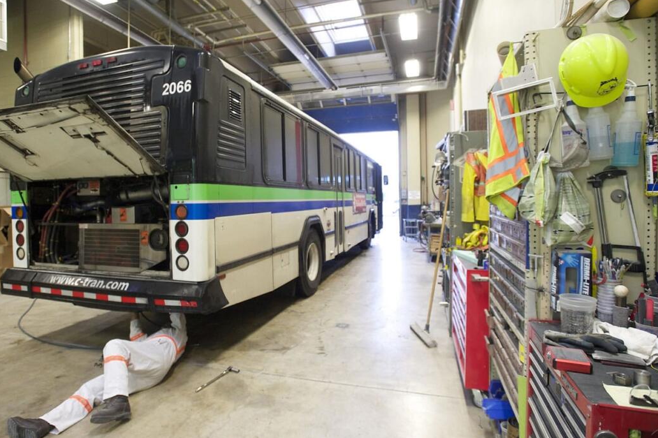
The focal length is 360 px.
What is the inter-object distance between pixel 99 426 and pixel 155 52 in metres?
2.82

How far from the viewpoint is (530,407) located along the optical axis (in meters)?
1.63

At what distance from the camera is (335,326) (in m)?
4.13

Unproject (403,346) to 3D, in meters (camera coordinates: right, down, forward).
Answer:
(0.71, 1.23, 3.59)

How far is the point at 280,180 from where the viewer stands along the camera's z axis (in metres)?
4.24

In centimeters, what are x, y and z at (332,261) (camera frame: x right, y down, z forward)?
(6, 97, 836)

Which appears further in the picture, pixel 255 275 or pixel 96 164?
pixel 255 275

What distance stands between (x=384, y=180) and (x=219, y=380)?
9100 mm

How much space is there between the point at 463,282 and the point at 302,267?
97.3 inches

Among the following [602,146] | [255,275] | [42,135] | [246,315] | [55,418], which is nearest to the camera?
[602,146]

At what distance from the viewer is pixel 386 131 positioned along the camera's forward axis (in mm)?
14213

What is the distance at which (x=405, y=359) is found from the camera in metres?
3.31

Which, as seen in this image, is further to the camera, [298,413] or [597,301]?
[298,413]

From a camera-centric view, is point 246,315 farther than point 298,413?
Yes

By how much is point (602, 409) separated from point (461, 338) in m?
1.86

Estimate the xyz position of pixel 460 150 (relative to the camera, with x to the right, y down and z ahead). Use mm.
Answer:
(1528, -816, 4306)

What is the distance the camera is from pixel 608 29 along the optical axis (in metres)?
1.77

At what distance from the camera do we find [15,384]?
2.72 meters

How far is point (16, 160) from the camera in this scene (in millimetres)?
3055

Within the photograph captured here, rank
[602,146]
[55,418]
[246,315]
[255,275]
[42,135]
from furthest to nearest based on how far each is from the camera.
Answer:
[246,315] > [255,275] > [42,135] > [55,418] > [602,146]

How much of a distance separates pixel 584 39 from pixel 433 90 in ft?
36.6

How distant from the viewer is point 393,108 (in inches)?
545

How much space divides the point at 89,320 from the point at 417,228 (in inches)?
405
